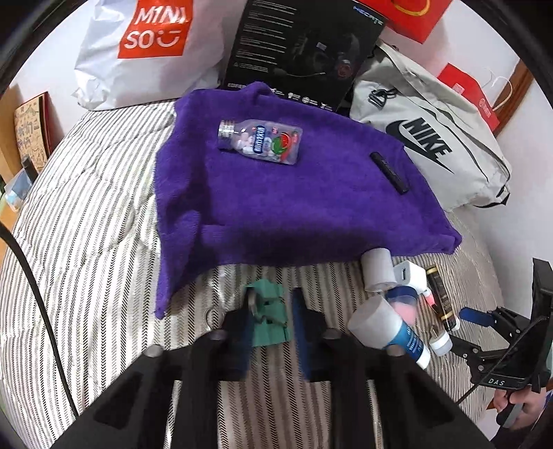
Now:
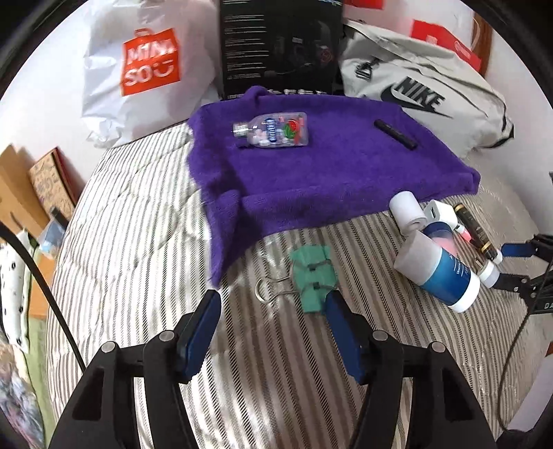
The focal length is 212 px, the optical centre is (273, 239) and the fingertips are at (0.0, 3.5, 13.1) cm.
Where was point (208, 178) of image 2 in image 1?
[171, 189]
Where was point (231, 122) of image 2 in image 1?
[221, 116]
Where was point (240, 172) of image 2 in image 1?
[212, 180]
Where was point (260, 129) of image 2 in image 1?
[248, 132]
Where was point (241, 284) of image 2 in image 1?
[185, 314]
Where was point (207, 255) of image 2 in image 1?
[155, 273]
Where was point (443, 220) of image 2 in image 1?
[412, 285]
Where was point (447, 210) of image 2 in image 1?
[419, 273]
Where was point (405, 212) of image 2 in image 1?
[375, 270]
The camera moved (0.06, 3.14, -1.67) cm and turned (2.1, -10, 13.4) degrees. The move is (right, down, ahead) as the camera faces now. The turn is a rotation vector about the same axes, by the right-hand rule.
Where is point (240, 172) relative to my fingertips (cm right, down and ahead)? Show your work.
Same point in image 1: (212, 180)
Lens distortion: small
Corrected for the turn = (212, 180) rotated by (-2.1, 10, -13.4) degrees = (240, 201)
Shift in y = 201 - 172 = 29 px
Pixels from centre = 201 - 239 = -38 px
Depth = (focal length · move down - pixels from centre · move ahead) / shift = (212 · 3.14 - (-38) · (-1.67)) / 29 = (665.68 - 63.46) / 29 = 602.22 / 29 = 20.8 cm
Right of the camera ≈ -3.4 cm
Down from the camera ≈ -6.9 cm
From the fingertips = (right, down, depth) - fingertips = (-3.4, -6.9, 20.8) - (0.0, 3.5, 13.1) = (-3.4, -10.4, 7.7) cm
Between the fingers? no
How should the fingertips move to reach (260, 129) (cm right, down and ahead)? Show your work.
Same point in image 1: (248, 132)
Lens distortion: too large to triangulate
Estimated depth ≈ 20.5 cm
Right of the camera ≈ -1.4 cm
Down from the camera ≈ -11.8 cm
From the fingertips = (right, down, depth) - fingertips = (-1.4, -11.8, 20.5) - (0.0, 3.5, 13.1) = (-1.4, -15.3, 7.4) cm
Between the fingers? no
